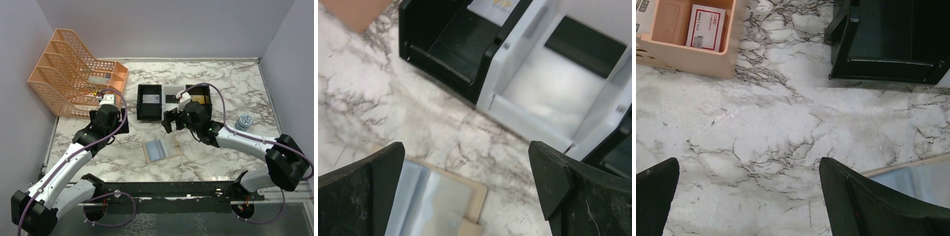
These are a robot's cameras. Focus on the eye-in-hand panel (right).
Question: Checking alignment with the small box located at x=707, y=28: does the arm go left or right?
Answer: Left

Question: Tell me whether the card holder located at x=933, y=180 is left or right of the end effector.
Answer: Right

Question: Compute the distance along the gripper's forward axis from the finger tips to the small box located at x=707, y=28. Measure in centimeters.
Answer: 17.9 centimeters

